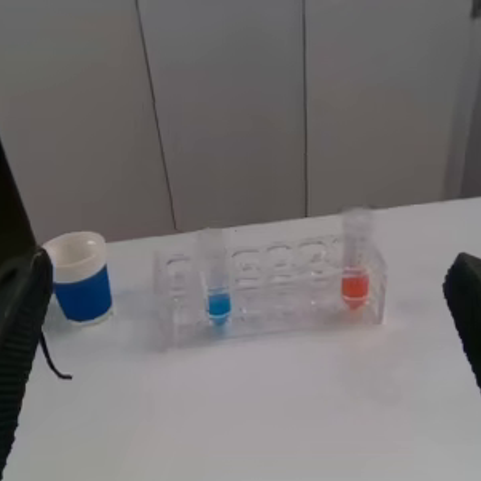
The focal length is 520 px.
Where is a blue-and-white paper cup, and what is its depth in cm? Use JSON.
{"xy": [75, 250], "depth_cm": 59.4}
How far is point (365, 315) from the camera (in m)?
0.55
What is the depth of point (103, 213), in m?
1.44
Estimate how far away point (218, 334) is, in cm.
56.7
